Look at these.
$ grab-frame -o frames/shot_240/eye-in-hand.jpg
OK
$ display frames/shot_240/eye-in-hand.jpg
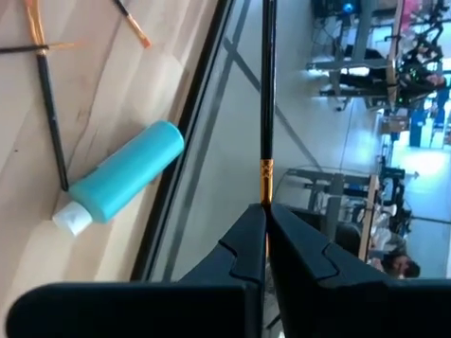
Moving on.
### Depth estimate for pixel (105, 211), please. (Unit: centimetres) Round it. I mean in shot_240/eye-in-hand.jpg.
about 30 cm

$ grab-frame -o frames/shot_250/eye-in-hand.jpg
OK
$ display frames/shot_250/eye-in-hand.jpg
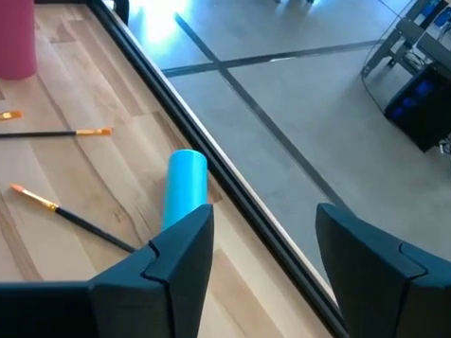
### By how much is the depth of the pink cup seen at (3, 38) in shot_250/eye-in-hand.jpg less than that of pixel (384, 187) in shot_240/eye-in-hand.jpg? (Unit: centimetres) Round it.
249 cm

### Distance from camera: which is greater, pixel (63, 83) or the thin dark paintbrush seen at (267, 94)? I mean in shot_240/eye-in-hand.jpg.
pixel (63, 83)

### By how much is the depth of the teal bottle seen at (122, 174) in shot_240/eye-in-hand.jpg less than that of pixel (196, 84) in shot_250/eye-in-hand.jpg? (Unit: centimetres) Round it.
154 cm

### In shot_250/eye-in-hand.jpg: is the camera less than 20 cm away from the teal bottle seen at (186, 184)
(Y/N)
N

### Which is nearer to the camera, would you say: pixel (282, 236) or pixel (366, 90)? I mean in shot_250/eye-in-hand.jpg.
pixel (282, 236)

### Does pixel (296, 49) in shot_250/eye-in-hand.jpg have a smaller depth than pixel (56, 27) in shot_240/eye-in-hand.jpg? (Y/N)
N

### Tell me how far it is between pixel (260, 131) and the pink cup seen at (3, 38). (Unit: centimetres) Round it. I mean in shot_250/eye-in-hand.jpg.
about 151 cm

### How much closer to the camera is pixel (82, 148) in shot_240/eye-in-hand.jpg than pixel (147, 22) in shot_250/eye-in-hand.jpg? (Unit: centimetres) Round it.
176 cm

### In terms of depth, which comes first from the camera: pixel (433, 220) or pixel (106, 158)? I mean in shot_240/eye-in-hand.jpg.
pixel (106, 158)

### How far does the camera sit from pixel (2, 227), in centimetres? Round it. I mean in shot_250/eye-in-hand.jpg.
about 32 cm

